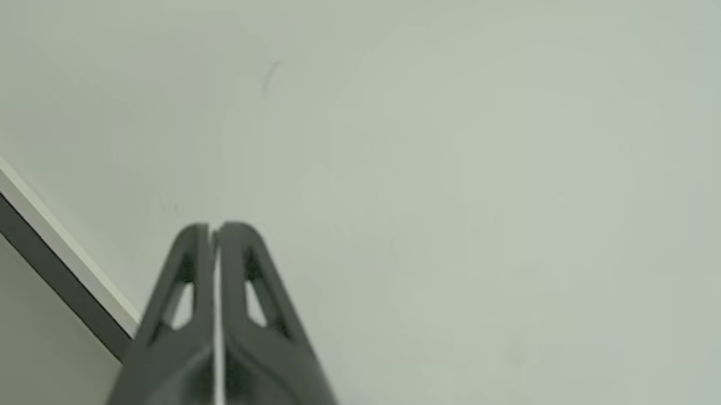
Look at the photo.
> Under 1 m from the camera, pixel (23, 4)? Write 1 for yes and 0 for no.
1
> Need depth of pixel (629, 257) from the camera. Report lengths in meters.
Maybe 0.720 m.
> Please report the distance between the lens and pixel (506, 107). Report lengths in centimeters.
Pixel (506, 107) sits about 62.4 cm away.
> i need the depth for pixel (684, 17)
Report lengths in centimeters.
About 59.0 cm from the camera.
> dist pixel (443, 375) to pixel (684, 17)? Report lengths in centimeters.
Approximately 44.9 cm.
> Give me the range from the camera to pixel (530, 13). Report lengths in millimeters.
580 mm, roughly.
